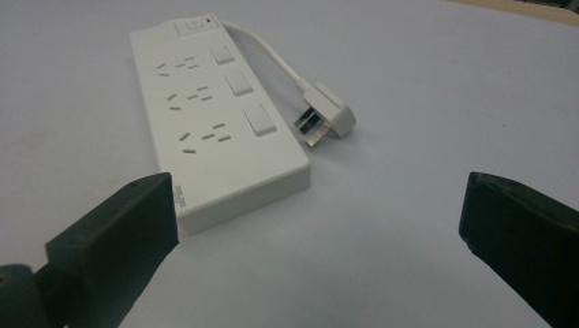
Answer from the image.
Which side of the plug, left or right in the camera view, faces away from the power strip? right
Sorting the power strip and the plug by pixel x in ascending order, which comes first, the power strip or the plug? the power strip
